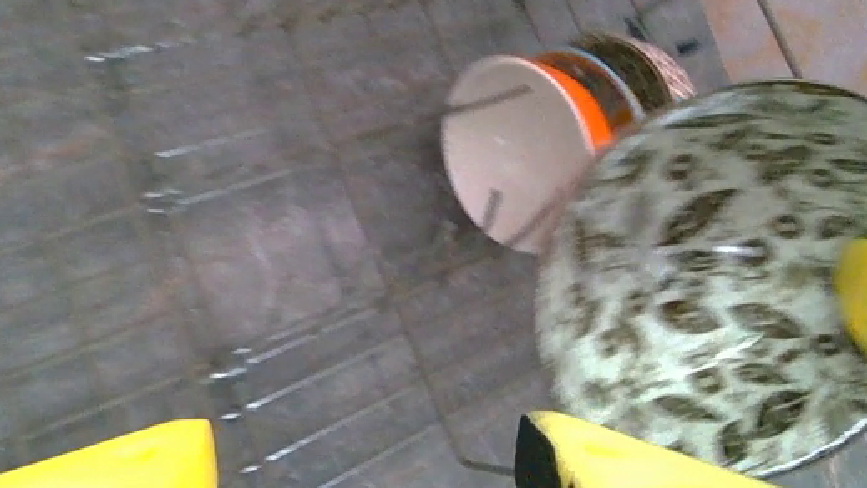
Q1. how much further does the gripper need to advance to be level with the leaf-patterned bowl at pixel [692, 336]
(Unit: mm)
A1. 111 millimeters

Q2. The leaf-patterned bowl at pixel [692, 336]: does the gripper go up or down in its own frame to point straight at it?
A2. Down

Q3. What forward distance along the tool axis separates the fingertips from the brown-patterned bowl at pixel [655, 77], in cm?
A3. 31 centimeters

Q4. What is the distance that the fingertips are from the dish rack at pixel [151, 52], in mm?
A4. 371 millimeters

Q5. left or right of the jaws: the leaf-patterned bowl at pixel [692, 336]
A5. Right

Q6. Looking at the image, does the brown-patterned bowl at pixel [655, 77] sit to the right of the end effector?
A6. Yes

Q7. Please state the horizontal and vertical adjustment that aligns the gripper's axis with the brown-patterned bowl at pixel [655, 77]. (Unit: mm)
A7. 170 millimeters right; 28 millimeters down

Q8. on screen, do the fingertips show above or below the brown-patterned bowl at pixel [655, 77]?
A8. Below

